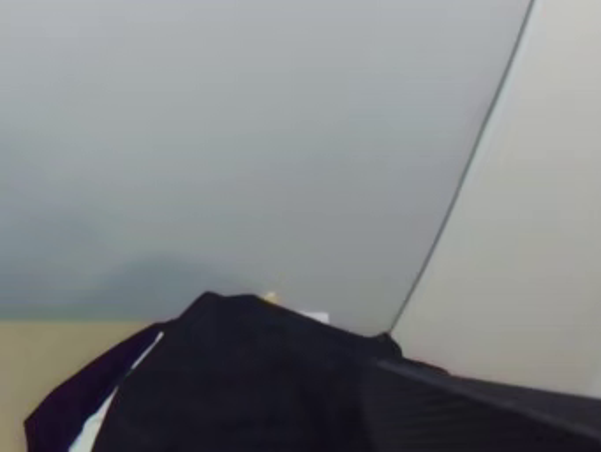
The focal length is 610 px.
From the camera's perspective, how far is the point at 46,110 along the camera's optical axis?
480 millimetres

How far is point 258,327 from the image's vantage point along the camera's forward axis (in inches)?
14.28

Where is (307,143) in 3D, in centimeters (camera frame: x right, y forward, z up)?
(0.8, 63.2, 8.5)

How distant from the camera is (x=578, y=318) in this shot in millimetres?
1238

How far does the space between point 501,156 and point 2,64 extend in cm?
61.8

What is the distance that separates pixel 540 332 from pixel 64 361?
38.48 inches

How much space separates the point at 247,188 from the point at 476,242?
0.401 metres

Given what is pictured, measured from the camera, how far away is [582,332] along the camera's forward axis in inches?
50.89

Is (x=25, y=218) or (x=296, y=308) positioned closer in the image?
(x=25, y=218)

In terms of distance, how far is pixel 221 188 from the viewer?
2.007 feet

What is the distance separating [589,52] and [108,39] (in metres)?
0.641

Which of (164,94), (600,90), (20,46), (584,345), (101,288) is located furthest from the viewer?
(584,345)

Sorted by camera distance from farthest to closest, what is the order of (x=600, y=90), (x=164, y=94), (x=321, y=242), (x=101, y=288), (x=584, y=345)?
(x=584, y=345) → (x=600, y=90) → (x=321, y=242) → (x=101, y=288) → (x=164, y=94)

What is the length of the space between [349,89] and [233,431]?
1.325 feet

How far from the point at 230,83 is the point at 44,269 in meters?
0.260

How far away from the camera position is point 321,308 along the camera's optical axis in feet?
2.604

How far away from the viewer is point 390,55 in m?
0.617

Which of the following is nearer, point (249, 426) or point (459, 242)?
point (249, 426)

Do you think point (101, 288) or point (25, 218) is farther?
point (101, 288)

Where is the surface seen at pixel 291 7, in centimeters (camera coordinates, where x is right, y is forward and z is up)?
(-0.3, 53.6, 20.0)

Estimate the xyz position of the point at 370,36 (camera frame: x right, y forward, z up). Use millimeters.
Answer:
(76, 592, 190)

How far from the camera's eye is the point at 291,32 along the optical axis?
550mm

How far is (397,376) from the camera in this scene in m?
0.097
